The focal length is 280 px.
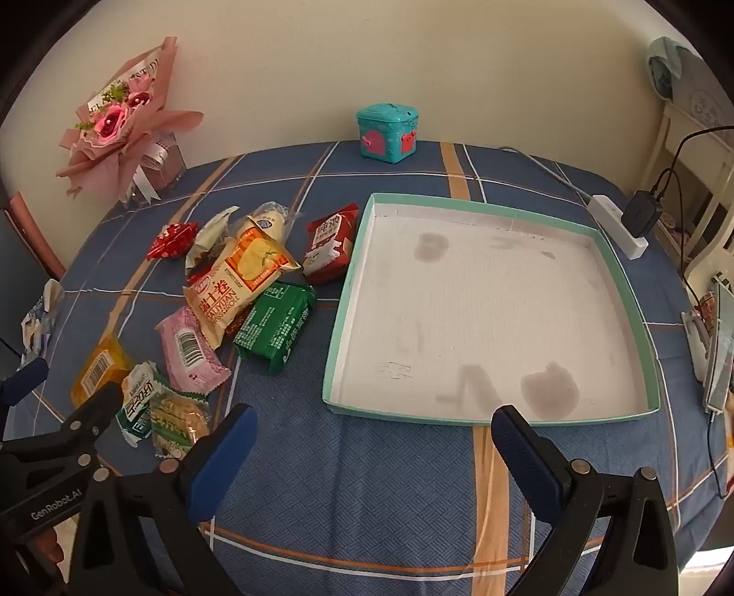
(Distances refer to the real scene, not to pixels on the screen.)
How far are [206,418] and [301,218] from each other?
25.0cm

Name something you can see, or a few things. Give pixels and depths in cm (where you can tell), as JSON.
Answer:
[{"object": "blue tablecloth", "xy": [368, 494], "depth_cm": 16.5}, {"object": "white power strip", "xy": [618, 225]}, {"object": "teal toy box", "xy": [387, 132], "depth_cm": 34.8}, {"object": "tray", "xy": [627, 294]}]

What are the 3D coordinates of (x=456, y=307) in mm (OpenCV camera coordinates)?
(74, -14, 241)

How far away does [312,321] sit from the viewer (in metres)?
0.244

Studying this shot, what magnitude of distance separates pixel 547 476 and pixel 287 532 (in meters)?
0.172

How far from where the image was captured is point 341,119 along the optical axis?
42.7cm

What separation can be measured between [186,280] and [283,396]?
0.199 m

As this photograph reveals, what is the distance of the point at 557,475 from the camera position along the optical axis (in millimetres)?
58

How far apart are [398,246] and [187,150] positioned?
582 millimetres

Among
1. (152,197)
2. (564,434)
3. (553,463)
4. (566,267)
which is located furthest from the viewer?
(152,197)

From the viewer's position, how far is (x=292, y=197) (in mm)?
349

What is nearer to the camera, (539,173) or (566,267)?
(566,267)

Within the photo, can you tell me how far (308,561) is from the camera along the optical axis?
136 mm

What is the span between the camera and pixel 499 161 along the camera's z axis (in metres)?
0.398

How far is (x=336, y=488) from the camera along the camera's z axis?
6.60 inches

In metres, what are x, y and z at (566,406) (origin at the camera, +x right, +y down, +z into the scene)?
(0.160, 0.069, 0.185)

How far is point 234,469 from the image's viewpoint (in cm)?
7.6

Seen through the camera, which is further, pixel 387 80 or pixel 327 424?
pixel 387 80
